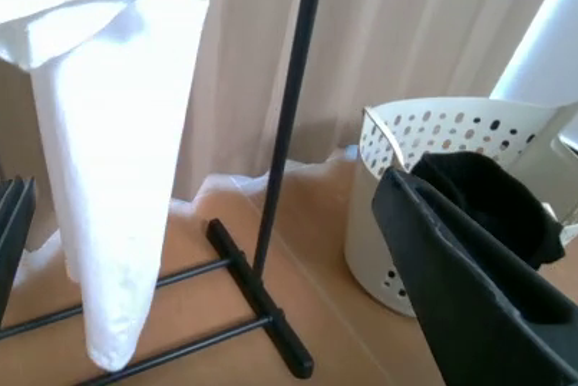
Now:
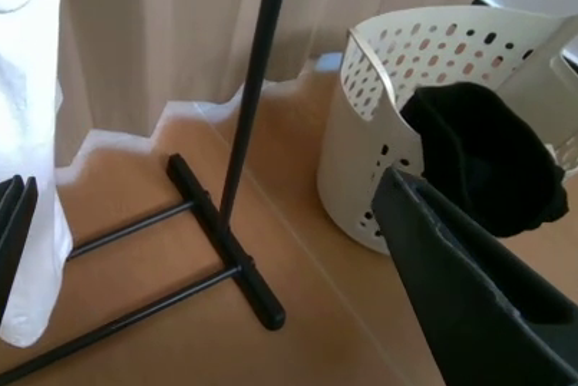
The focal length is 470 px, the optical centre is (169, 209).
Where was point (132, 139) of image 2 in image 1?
[176, 202]
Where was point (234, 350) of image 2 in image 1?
out of view
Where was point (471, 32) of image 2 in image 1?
[477, 119]
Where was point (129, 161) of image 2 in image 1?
[173, 224]
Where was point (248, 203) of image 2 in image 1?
[280, 264]
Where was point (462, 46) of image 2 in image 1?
[471, 132]
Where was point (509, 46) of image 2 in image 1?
[513, 132]
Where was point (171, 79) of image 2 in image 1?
[212, 153]
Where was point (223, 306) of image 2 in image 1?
[253, 353]
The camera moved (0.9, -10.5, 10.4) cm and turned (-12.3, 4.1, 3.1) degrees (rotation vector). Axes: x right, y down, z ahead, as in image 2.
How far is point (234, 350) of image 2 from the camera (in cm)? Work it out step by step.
Match in image 1: out of view, so can't triangulate
Depth by eye ≈ 80.7 cm
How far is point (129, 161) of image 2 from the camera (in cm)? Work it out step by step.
Match in image 1: (173, 224)
Lens distortion: small
With the camera's turn undone = (173, 224) rotated by (12.3, -4.1, -3.1) degrees = (137, 123)
Shift in y = 123 - 161 = -38 px
Pixels from centre = 123 - 209 = -86 px
Depth = (focal length * move down - pixels from centre * move ahead) / shift = (470 * (-10.5) - (-86) * 10.4) / (-38) = (-4935 - (-894.4)) / (-38) = -4040.6 / (-38) = 106.3 cm
